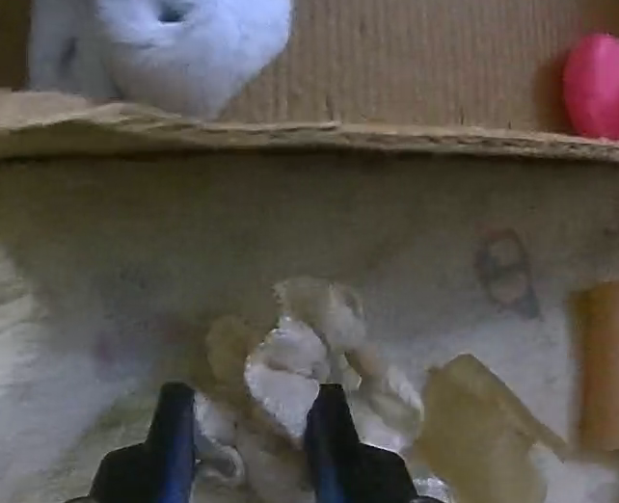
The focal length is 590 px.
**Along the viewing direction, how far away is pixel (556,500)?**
About 0.16 m.

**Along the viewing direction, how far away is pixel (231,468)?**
About 0.13 m.

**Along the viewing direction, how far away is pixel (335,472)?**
About 0.09 m.

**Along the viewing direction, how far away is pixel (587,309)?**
About 0.17 m.

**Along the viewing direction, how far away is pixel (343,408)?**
About 0.11 m.

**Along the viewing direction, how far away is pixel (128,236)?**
About 0.13 m.

